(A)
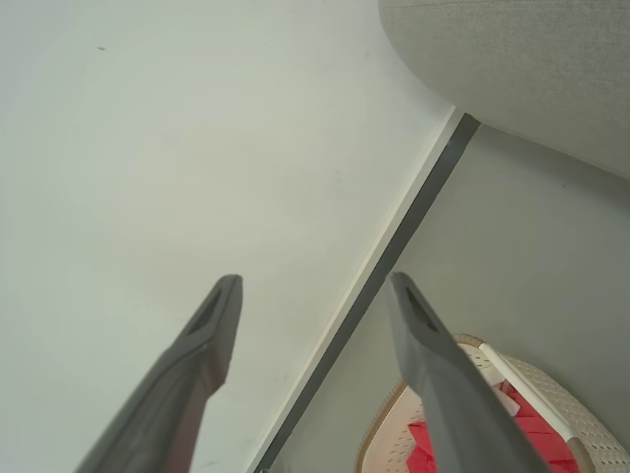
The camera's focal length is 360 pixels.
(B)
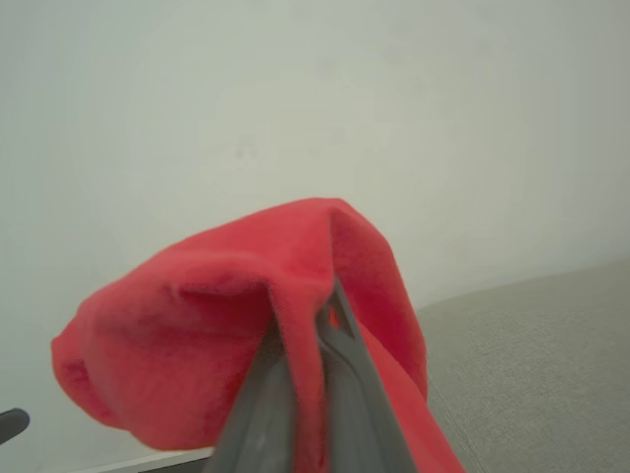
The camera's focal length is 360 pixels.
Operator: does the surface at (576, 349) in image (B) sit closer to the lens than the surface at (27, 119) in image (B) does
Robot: Yes
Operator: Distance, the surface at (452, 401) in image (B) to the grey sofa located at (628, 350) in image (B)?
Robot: Roughly 169 millimeters.
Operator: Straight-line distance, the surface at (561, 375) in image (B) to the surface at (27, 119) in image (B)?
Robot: Around 718 millimeters.
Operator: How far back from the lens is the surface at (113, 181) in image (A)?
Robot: About 558 millimeters from the camera.
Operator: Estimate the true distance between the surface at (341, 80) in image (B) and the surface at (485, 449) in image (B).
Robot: It comes to 493 millimeters.
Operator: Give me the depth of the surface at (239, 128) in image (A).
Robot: That's 571 millimeters.
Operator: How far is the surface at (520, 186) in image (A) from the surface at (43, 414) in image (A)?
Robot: roughly 995 millimeters
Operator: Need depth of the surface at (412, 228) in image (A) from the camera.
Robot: The surface at (412, 228) in image (A) sits about 749 millimeters away.
